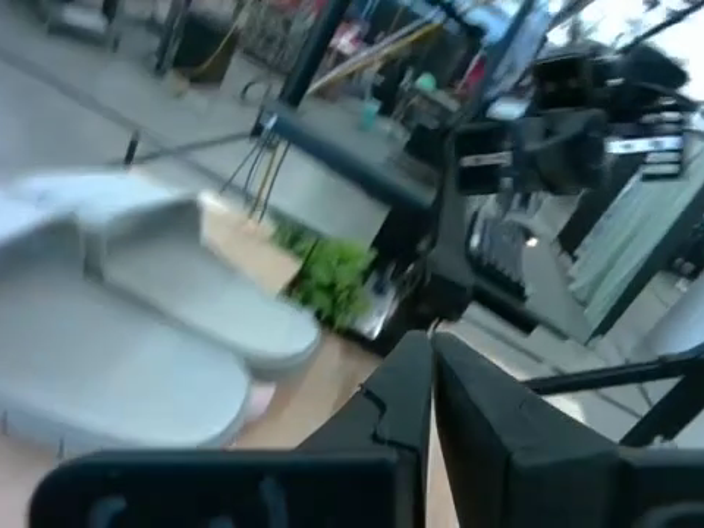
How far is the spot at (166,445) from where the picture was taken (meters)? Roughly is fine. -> 0.26 m
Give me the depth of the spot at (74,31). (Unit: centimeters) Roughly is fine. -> 356 cm
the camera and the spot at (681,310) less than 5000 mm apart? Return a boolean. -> true
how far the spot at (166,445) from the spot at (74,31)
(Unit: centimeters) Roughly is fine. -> 420 cm
